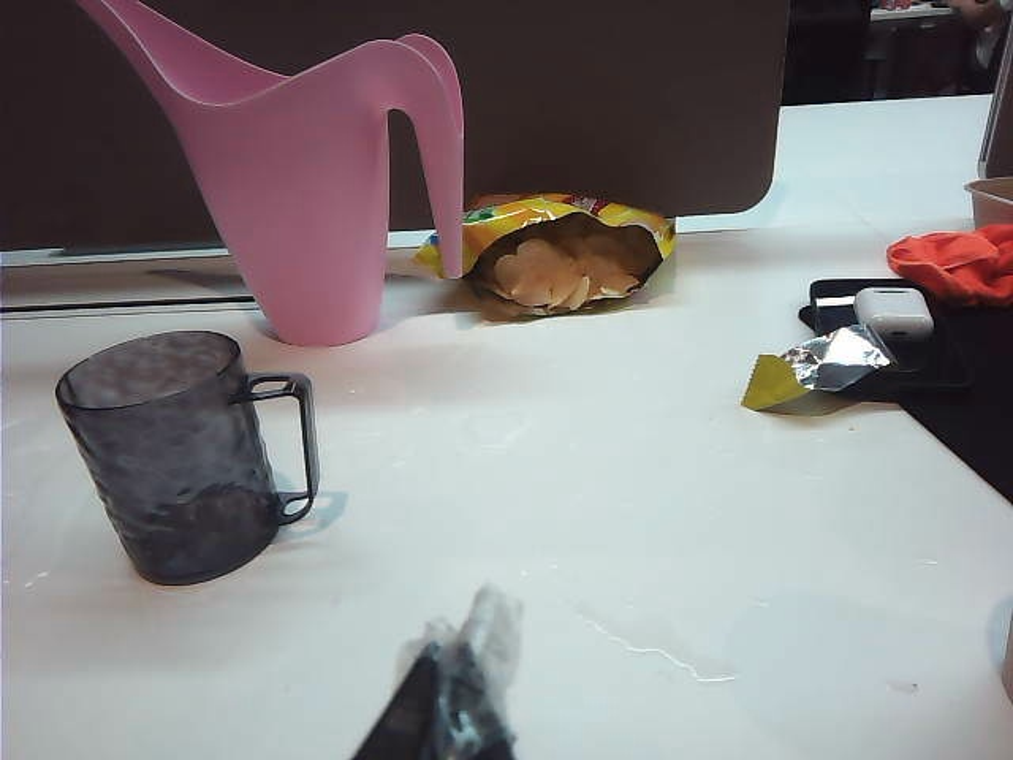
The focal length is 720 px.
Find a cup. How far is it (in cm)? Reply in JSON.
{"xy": [166, 458], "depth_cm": 30.7}
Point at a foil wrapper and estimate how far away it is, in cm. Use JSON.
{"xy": [809, 371], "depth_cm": 42.7}
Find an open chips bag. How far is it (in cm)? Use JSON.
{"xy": [553, 254], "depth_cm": 61.3}
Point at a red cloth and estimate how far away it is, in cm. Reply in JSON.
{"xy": [956, 260], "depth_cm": 54.1}
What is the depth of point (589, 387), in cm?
48.0
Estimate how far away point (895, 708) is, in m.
0.257
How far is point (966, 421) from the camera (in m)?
0.407
